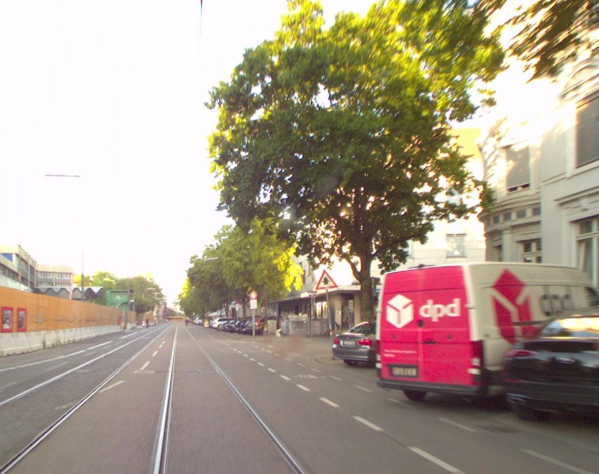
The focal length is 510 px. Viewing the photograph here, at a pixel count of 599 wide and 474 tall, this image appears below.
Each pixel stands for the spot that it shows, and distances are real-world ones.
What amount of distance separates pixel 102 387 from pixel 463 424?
6.75 metres

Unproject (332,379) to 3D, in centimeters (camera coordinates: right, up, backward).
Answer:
(73, -350, -1296)

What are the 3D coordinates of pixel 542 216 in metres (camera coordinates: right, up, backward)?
(7.63, 0.46, -20.03)

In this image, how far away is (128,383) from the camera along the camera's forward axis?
10623mm

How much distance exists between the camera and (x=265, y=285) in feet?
129

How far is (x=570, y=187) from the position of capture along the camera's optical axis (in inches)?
721

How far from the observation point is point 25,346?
2150cm

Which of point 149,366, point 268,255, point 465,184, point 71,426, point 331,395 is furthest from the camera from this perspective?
point 268,255

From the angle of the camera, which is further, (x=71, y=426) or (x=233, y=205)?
(x=233, y=205)

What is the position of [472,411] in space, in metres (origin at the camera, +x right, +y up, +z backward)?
(2.80, -2.96, -9.33)

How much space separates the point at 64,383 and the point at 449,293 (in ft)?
26.1

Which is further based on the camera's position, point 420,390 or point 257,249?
point 257,249

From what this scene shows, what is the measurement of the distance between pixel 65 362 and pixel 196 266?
36276 millimetres

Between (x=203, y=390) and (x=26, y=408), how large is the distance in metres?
3.70

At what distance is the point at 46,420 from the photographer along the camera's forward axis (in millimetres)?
6487

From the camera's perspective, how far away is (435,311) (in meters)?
9.41

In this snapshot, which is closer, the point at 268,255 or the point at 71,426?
the point at 71,426

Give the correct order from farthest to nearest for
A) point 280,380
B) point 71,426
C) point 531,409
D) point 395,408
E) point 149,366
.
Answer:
point 149,366, point 280,380, point 395,408, point 531,409, point 71,426

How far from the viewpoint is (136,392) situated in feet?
31.3

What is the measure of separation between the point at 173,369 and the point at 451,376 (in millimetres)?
8062

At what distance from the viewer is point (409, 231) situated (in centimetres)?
1946

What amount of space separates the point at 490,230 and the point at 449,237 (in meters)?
14.4

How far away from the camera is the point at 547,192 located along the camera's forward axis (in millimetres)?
19229
